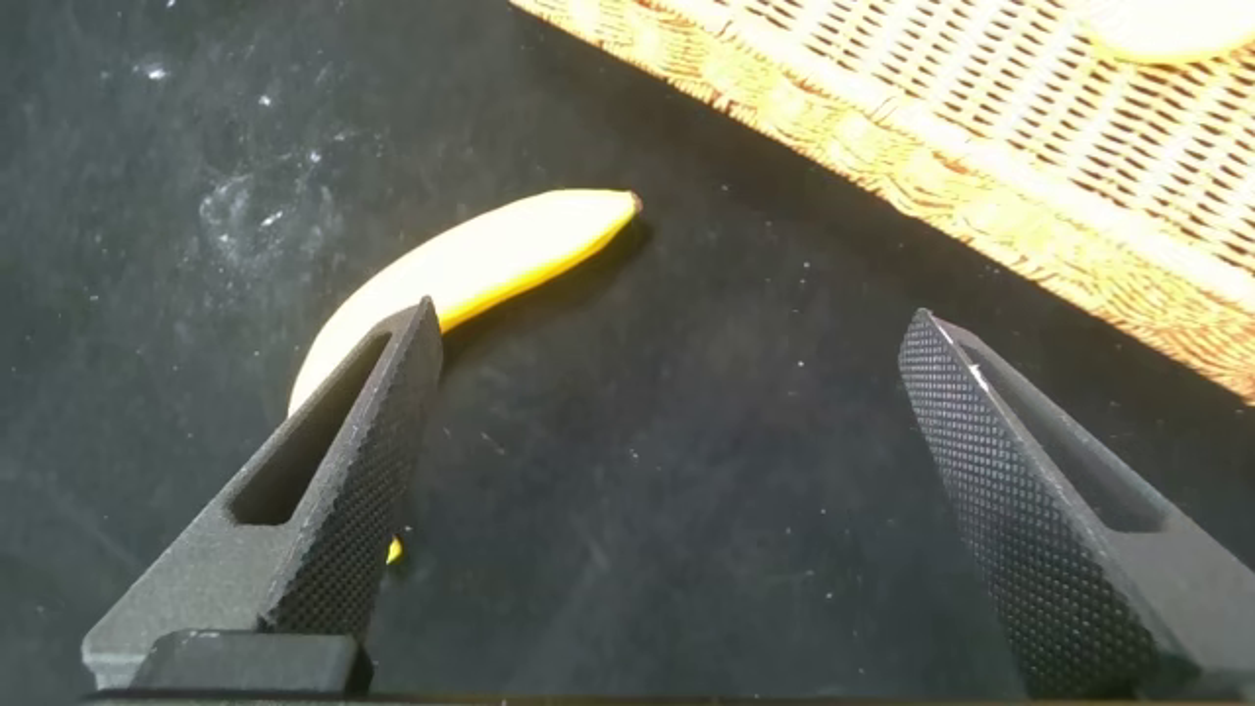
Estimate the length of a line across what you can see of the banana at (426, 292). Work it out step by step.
Actual size ≈ 14.7 cm
Endpoints: (308, 353), (625, 190)
Apparent size = √((625 − 308)² + (353 − 190)²) = 356 px
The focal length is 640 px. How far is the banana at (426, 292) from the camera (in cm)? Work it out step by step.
Distance = focal length × actual size / apparent size = 640 × 14.7 / 356 = 26.4 cm
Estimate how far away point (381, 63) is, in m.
0.293
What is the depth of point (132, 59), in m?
0.315
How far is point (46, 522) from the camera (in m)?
0.308
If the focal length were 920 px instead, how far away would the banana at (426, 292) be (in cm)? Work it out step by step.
Distance = focal length × actual size / apparent size = 920 × 14.7 / 356 = 38.0 cm
